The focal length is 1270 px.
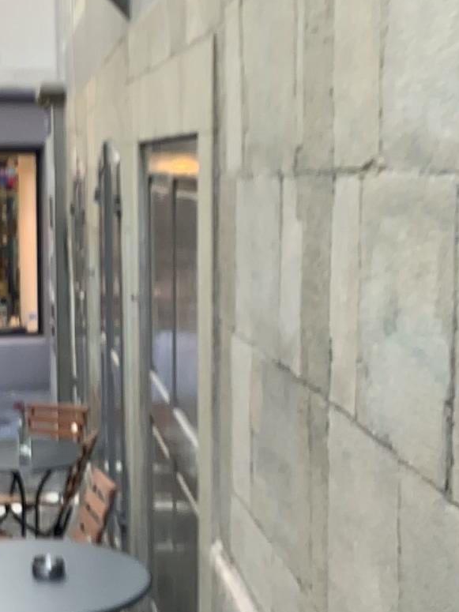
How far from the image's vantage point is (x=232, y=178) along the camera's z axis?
7.70 ft

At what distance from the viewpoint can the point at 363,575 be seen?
1.53 metres

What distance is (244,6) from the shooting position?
220cm

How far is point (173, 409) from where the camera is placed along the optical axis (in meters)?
3.72

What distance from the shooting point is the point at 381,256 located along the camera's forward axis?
144 cm

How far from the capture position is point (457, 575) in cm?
119

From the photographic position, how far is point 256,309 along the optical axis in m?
2.16

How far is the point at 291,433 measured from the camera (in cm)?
191

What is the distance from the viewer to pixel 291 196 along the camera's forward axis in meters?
1.86
